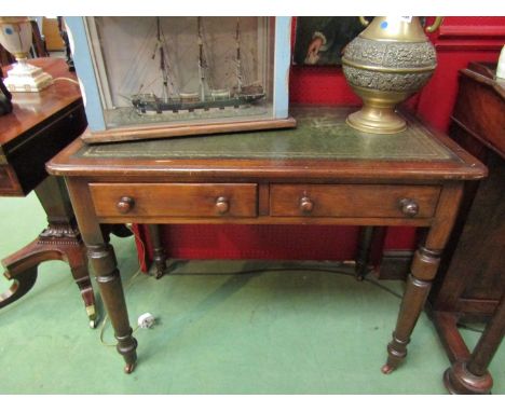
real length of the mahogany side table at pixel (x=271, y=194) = 917 millimeters.
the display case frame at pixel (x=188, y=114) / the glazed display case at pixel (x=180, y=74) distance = 97 millimeters.
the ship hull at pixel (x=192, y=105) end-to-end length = 310 millimeters.
